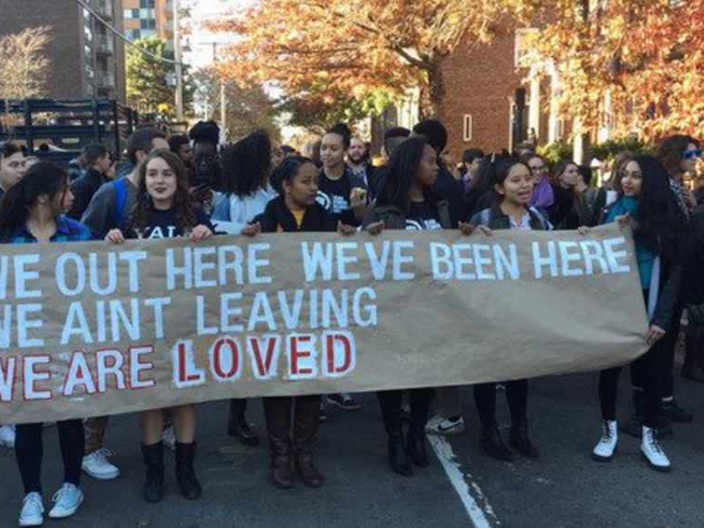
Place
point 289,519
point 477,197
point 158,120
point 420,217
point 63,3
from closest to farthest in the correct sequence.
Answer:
point 289,519, point 420,217, point 477,197, point 158,120, point 63,3

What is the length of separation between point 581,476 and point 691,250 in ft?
4.76

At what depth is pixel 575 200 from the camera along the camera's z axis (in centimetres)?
738

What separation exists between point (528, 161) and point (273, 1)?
1256 centimetres

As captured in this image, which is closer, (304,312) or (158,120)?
(304,312)

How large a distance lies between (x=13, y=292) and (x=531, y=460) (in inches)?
124

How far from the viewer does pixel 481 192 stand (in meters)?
6.24

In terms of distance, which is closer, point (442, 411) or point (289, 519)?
point (289, 519)

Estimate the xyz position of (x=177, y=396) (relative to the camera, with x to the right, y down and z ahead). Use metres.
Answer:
(-0.92, 0.70, 4.34)

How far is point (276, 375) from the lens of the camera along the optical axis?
4.50 m

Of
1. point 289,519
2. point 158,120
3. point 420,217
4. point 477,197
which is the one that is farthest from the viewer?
point 158,120

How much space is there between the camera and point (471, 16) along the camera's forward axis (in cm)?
1388

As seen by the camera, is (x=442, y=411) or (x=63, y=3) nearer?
(x=442, y=411)

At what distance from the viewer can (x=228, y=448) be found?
5.30 metres

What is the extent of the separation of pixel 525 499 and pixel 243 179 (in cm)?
269

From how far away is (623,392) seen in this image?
6675 millimetres

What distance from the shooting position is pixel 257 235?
4.53m

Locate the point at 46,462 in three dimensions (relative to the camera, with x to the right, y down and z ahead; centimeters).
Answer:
(-189, 123, 506)

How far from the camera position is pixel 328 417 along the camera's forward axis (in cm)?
600

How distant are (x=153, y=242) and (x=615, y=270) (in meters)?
2.64

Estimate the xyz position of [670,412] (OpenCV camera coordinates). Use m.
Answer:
(2.20, 1.03, 5.89)

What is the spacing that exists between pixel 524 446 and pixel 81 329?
2.72 m

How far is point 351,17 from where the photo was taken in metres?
16.9
